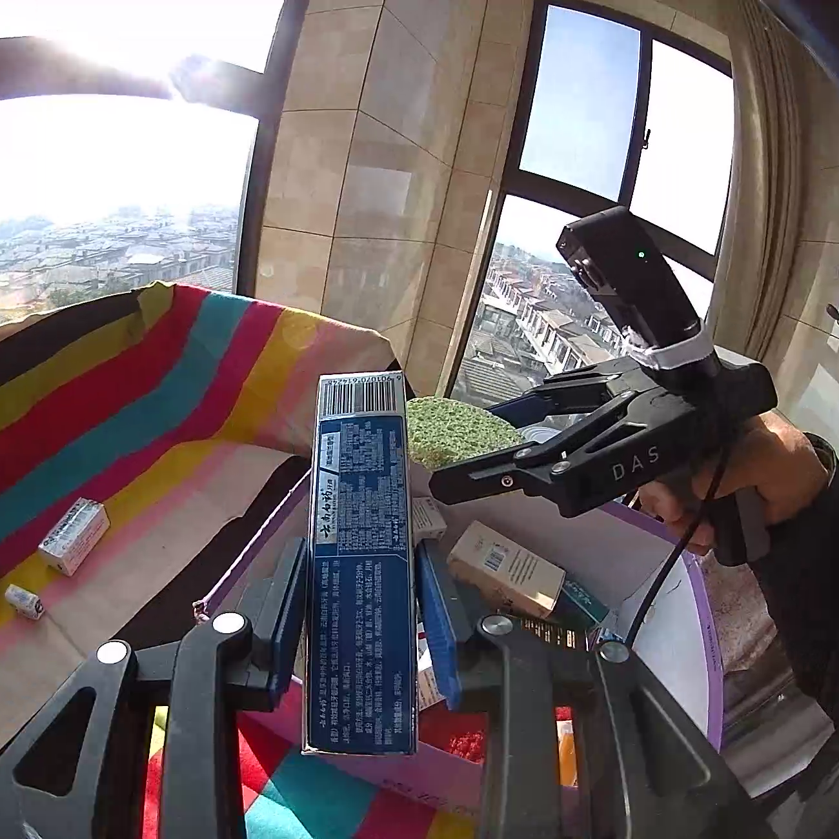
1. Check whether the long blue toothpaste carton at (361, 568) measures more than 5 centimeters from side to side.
No.
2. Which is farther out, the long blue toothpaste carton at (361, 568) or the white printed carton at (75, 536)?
The white printed carton.
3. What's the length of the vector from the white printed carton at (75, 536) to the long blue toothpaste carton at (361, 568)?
~28.8 centimeters.
